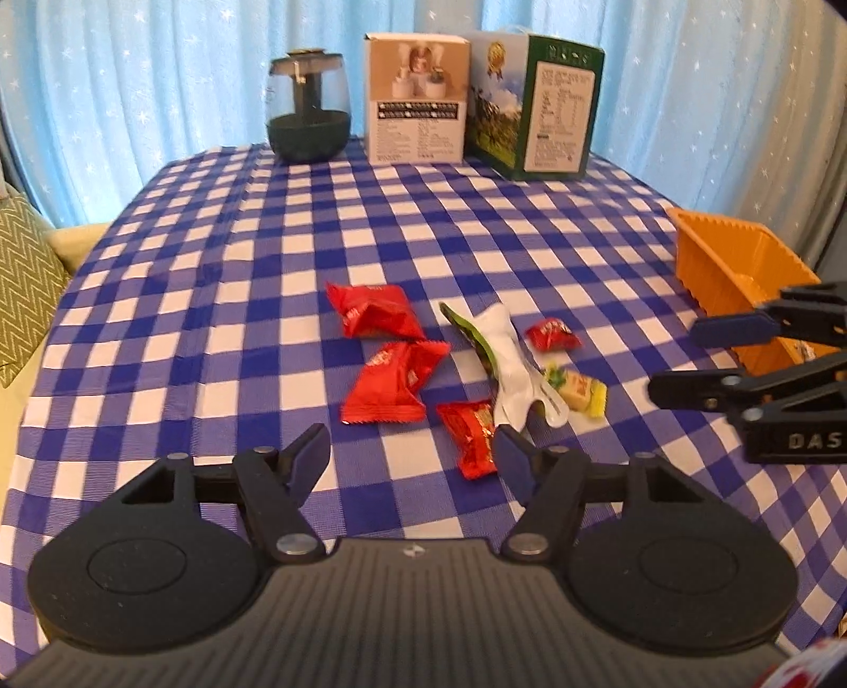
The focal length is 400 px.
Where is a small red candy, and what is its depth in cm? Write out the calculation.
Position in the image: (550, 333)
Edge pixels: (533, 349), (569, 328)
Span in pixels = sqrt((569 - 533)^2 + (349 - 328)^2) = 42 px
Real span ≈ 2.9 cm
Depth = focal length * real span / span in pixels = 400 * 2.9 / 42 = 27.6 cm
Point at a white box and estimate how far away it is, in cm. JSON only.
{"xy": [416, 95], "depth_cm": 46.0}
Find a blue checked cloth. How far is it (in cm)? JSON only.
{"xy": [222, 254], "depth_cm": 33.8}
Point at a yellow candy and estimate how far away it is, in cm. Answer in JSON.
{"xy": [579, 391], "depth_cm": 23.3}
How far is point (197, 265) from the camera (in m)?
0.326
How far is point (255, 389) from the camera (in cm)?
23.7
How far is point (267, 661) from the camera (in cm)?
3.4
